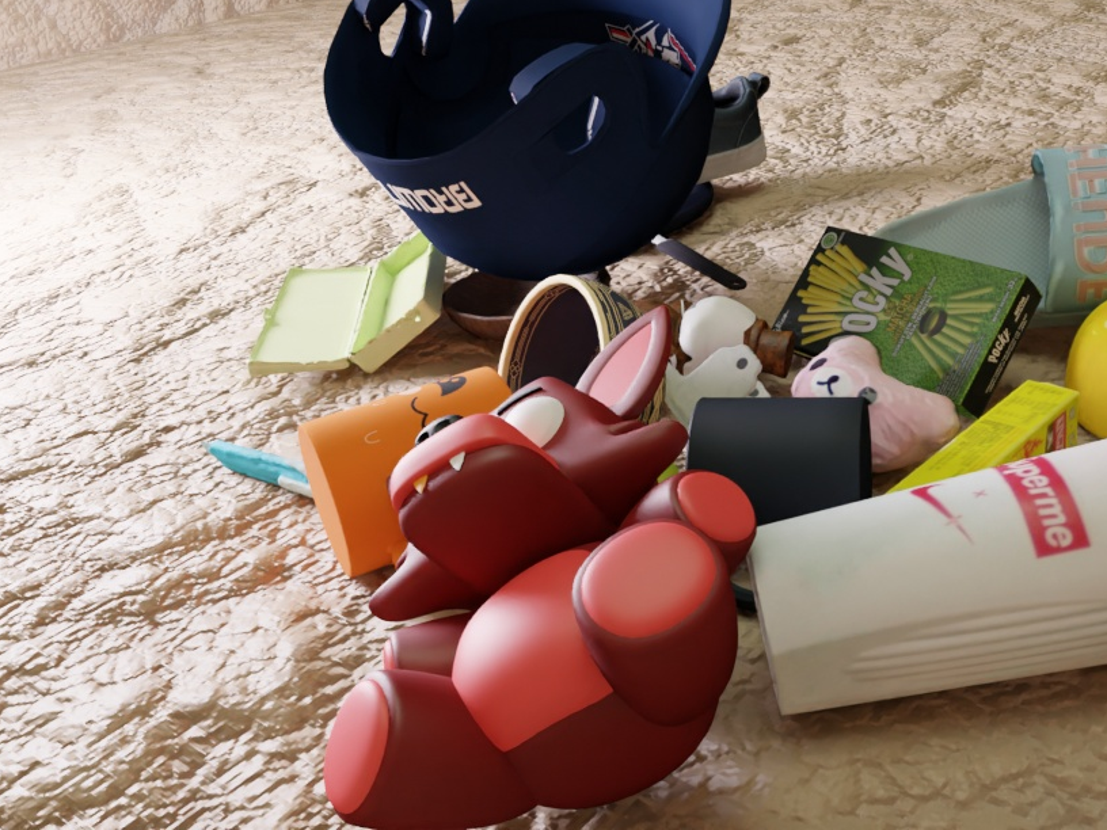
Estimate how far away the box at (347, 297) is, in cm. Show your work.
Endpoints: (251, 351), (442, 297)
Actual span: about 14.2 cm
Apparent span = sqrt((442 - 251)^2 + (351 - 297)^2) = 198 px
Focal length: about 1240 px
Depth = focal length * actual span / apparent span = 1240 * 14.2 / 198 = 88.9 cm
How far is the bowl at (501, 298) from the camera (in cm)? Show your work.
Endpoints: (447, 287), (606, 286)
Actual span: about 11.0 cm
Apparent span = sqrt((606 - 447)^2 + (287 - 286)^2) = 159 px
Depth = focal length * actual span / apparent span = 1240 * 11.0 / 159 = 85.8 cm
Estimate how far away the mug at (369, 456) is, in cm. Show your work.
Endpoints: (302, 457), (511, 393)
Actual span: about 10.6 cm
Apparent span = sqrt((511 - 302)^2 + (457 - 393)^2) = 219 px
Depth = focal length * actual span / apparent span = 1240 * 10.6 / 219 = 60.0 cm
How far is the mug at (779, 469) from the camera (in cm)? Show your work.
Endpoints: (686, 461), (870, 461)
Actual span: about 8.4 cm
Apparent span = 870 - 686 = 184 px
Depth = focal length * actual span / apparent span = 1240 * 8.4 / 184 = 56.6 cm
